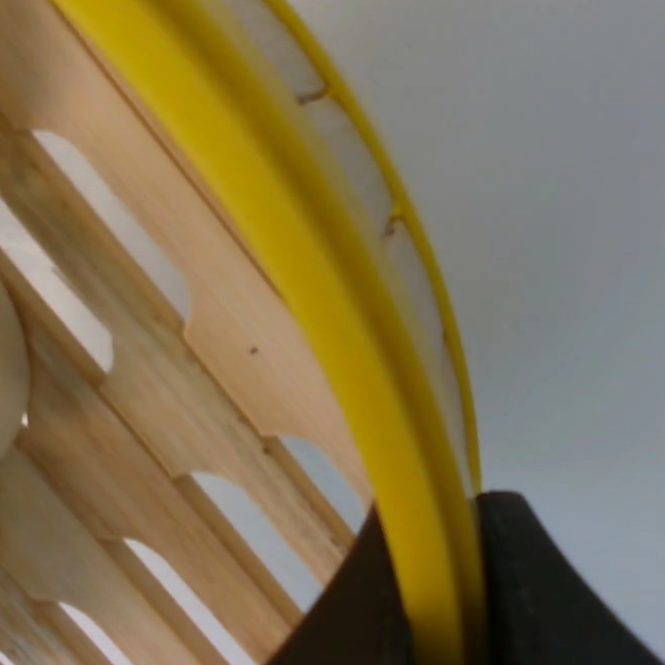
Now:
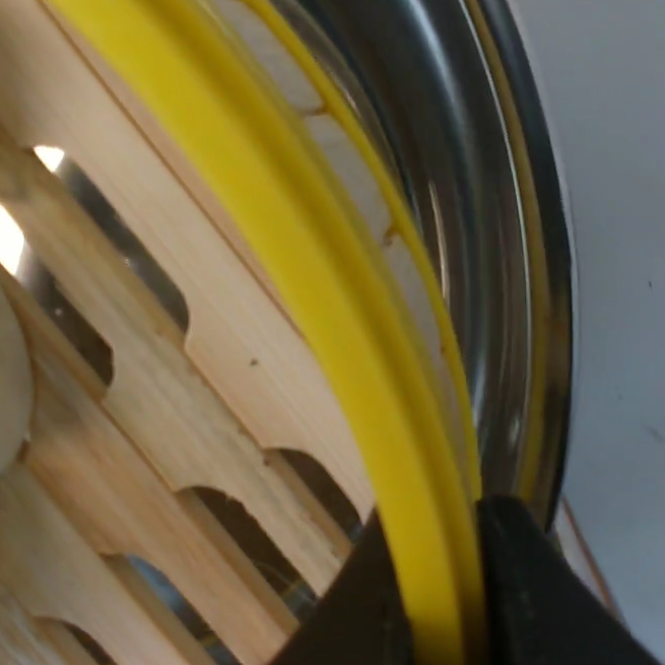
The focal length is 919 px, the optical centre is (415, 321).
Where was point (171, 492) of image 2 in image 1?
moved
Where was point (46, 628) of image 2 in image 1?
moved
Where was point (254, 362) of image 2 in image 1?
moved
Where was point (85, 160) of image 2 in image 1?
moved
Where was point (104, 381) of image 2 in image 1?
moved
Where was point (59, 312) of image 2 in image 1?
moved
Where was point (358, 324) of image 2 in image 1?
moved
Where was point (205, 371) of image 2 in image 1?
moved
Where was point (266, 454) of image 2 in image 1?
moved
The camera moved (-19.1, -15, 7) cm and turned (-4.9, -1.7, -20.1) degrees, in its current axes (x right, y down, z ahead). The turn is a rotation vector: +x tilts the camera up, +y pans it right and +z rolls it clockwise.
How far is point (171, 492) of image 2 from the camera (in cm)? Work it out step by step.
Same point in image 1: it moved, so can't triangulate
Depth ≈ 11.9 cm
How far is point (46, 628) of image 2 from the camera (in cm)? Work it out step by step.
Same point in image 1: it moved, so can't triangulate
Depth ≈ 13.1 cm
